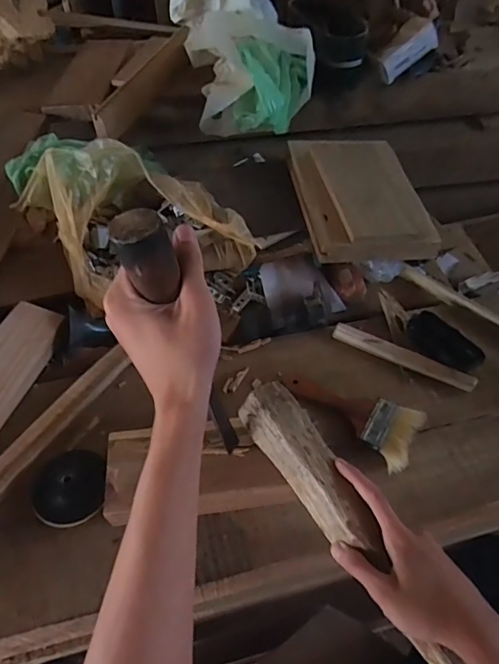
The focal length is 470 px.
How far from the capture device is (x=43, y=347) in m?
0.640

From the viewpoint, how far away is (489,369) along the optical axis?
2.115ft

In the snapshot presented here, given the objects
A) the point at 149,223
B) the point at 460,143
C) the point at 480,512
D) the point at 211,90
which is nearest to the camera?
the point at 149,223

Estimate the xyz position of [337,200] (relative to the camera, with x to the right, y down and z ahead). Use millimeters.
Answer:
(140, -208, 747)

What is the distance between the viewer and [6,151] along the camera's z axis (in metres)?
0.791

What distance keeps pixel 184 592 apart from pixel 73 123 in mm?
878

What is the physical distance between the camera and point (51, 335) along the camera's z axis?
0.648 m

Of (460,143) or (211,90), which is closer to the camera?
(211,90)

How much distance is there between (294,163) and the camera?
810 mm

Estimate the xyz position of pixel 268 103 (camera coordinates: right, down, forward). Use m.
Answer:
(0.031, -0.372, 0.774)

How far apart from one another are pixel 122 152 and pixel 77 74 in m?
0.410

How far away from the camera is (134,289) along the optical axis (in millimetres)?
323

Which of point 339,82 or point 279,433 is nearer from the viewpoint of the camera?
point 279,433

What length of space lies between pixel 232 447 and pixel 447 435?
0.276 meters

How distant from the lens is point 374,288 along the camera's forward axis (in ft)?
2.482

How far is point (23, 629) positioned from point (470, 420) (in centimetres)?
55.6

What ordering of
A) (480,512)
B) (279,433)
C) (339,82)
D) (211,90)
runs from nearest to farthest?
1. (279,433)
2. (480,512)
3. (211,90)
4. (339,82)

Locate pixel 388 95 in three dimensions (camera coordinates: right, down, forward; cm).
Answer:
(30.2, -51.4, 102.9)

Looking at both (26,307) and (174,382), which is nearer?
(174,382)

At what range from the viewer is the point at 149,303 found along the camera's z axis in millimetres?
323

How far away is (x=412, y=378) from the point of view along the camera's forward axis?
0.643 m

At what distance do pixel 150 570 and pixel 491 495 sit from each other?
450mm

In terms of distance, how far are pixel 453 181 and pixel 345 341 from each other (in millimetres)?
840
